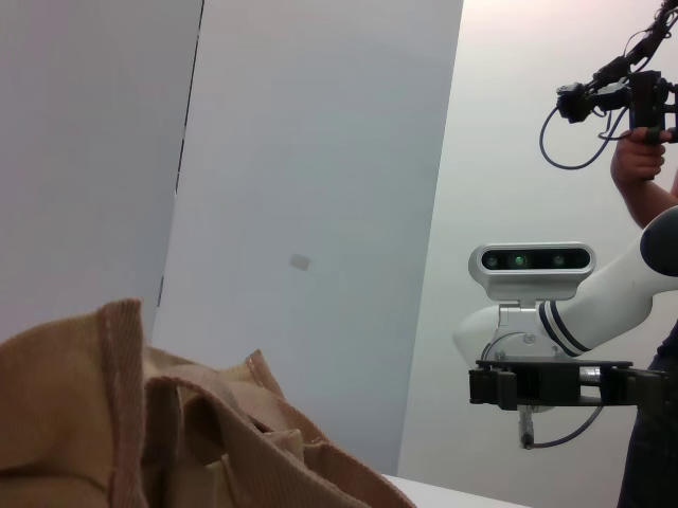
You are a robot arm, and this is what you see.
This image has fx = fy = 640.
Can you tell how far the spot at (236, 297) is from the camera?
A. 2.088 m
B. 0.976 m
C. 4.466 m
B. 0.976 m
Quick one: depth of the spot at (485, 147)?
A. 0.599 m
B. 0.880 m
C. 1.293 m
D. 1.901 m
D. 1.901 m
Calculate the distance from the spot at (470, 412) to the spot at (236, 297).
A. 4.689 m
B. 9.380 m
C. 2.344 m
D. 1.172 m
D. 1.172 m
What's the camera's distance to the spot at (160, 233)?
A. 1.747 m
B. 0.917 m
B. 0.917 m
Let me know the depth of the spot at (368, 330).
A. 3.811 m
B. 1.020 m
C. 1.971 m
B. 1.020 m
